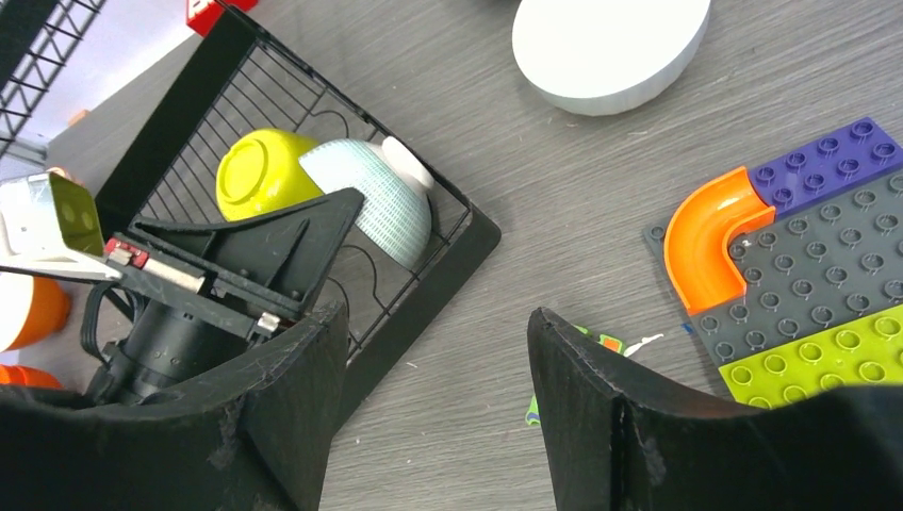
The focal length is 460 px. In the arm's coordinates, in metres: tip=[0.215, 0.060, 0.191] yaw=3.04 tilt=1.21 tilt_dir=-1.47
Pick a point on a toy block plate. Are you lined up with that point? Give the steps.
Toy block plate: pixel (809, 277)
Going straight down, the gripper lands at: (572, 357)
Gap right in the image ≈ 0.131 m
Gap up in the image ≈ 0.033 m
Image right, in the arm's axes = (cos(yaw), sin(yaw)) = (cos(3.04), sin(3.04)) = (-0.995, 0.101)
Image up, in the arm's axes = (-sin(yaw), cos(yaw)) = (-0.101, -0.995)
Move = gap right × image right + gap up × image up = 0.131 × (-0.995, 0.101) + 0.033 × (-0.101, -0.995) = (-0.134, -0.020) m
Goal = tip + move = (0.215, 0.060) + (-0.134, -0.020) = (0.081, 0.040) m
Distance to move = √((-0.134)² + (-0.020)²) = 0.135 m
Lined up (within 0.02 m)? 0.135 ≥ 0.02, so no
